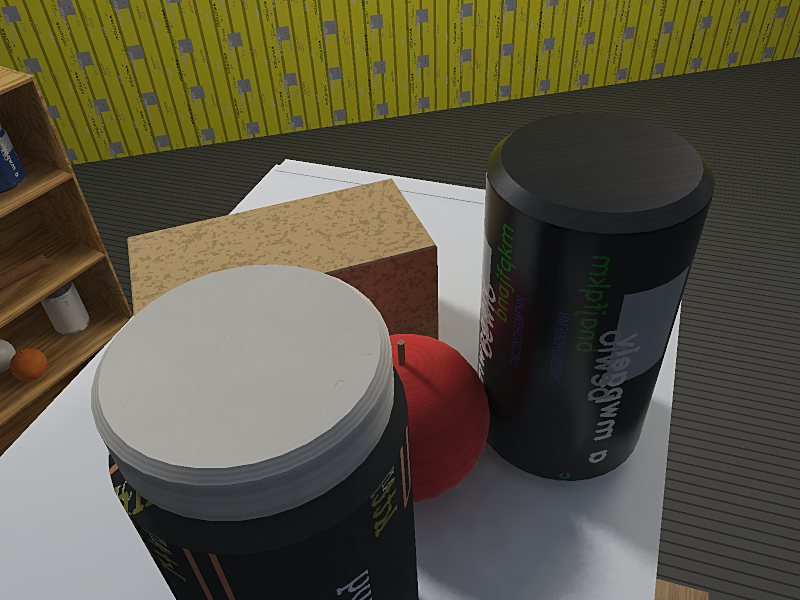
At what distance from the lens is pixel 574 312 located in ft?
0.661

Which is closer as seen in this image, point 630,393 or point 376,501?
point 376,501

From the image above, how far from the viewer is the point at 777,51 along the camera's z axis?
3131mm

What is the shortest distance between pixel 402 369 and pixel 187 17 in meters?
2.587

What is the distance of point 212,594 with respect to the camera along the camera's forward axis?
135 mm

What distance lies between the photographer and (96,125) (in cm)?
264.5

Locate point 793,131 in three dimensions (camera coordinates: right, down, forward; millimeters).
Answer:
(1531, -656, 2664)

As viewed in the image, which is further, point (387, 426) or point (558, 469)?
point (558, 469)

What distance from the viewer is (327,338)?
0.443 ft

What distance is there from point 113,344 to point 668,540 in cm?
150.8

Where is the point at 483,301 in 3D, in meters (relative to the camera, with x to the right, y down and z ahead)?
(0.029, 0.001, 0.236)

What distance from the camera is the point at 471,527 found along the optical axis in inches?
9.78

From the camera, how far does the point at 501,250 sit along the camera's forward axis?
0.680ft

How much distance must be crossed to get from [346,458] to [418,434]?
102 millimetres

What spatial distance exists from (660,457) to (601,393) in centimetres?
6.4

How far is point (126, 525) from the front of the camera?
0.837 feet

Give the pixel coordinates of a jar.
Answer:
(262, 439)
